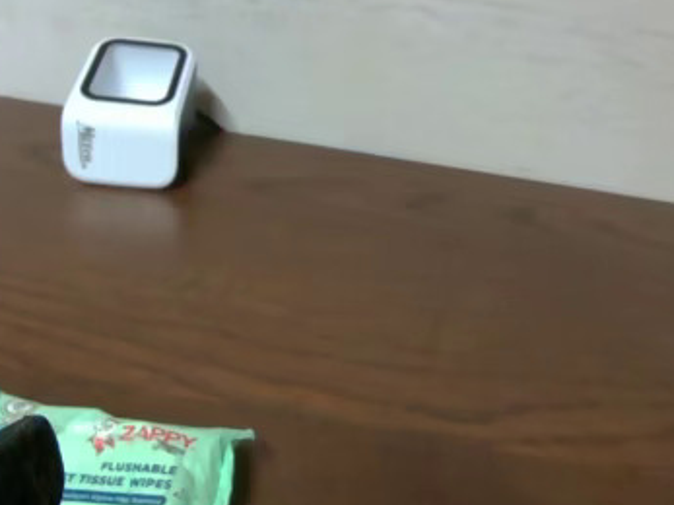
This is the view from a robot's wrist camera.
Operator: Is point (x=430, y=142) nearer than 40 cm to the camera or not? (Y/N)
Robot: N.
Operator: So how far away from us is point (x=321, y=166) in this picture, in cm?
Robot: 57.5
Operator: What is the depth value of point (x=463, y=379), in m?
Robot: 0.351
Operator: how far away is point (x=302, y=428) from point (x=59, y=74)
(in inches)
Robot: 18.6
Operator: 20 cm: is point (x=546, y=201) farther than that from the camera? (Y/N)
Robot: Y.
